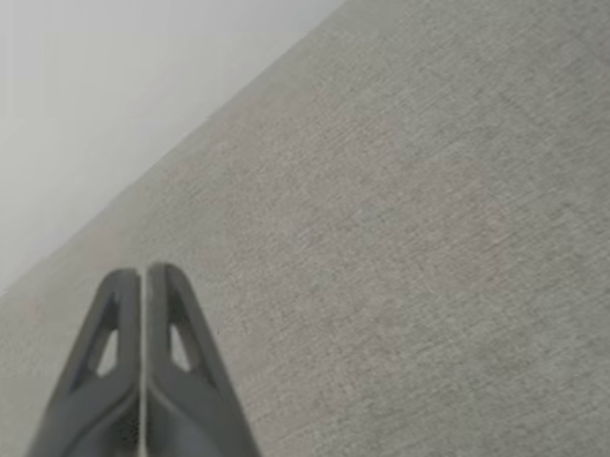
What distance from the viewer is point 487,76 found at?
0.290 m

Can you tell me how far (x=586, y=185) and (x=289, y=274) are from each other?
0.365 feet

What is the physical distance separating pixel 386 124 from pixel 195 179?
12.7 centimetres

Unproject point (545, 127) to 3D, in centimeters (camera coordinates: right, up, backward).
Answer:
(8.1, 3.6, -25.6)

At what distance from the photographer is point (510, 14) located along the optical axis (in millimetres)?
307

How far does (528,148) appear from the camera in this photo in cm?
25.5

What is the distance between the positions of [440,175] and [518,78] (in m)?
0.048

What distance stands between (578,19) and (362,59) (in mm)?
106

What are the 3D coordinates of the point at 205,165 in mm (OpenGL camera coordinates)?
(-58, 37, -392)

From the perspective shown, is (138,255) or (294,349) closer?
(294,349)

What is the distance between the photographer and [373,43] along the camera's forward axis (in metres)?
0.361

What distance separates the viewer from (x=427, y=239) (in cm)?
25.6

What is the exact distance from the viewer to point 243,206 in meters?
0.339

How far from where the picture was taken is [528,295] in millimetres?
224

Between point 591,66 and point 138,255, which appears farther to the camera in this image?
point 138,255

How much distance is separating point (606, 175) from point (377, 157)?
0.297ft

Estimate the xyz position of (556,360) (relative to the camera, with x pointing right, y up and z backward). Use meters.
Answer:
(0.067, -0.036, -0.209)

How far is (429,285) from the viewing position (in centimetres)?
24.5

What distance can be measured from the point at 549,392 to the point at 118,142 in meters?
0.439

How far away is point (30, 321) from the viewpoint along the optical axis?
1.364 ft
